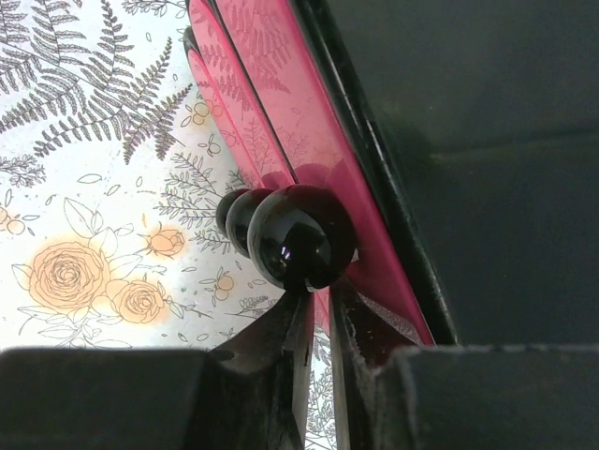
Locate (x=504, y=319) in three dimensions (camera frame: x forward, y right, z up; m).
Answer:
(0.098, 0.052, -0.024)

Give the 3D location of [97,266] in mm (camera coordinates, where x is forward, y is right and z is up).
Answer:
(243, -118, -25)

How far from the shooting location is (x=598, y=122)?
10.1 centimetres

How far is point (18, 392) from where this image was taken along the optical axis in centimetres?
3.3

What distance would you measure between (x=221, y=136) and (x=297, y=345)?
0.591ft

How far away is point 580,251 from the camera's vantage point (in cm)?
10.3

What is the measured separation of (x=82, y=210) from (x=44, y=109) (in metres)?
0.058

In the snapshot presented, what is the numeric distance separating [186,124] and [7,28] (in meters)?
0.100

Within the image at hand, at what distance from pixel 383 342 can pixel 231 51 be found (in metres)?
0.107

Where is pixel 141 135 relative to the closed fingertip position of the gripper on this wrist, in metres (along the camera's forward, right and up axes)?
(0.095, -0.101, 0.073)

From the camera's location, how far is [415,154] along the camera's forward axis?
3.43 inches

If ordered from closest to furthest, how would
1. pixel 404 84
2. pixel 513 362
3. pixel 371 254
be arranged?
pixel 513 362 < pixel 404 84 < pixel 371 254

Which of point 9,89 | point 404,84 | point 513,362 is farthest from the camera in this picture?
point 9,89

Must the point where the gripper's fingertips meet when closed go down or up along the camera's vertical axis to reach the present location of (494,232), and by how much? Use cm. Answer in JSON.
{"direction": "up", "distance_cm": 1.8}

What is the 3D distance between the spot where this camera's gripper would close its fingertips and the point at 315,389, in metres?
0.170

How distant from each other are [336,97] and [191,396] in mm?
66

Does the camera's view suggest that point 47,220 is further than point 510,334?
Yes

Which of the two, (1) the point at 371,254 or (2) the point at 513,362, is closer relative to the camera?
(2) the point at 513,362

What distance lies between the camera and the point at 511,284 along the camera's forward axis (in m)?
0.098

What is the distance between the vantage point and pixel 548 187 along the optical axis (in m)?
0.098

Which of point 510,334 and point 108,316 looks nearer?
point 510,334

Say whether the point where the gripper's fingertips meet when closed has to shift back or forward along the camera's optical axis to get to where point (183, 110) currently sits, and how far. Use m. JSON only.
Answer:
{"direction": "forward", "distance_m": 0.100}

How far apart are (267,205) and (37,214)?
0.181 metres

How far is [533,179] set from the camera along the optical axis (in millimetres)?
96

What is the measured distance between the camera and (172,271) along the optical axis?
255 millimetres

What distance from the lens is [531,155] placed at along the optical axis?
0.095 meters

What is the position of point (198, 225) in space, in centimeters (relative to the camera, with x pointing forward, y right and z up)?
(25.7, -6.2, 0.0)
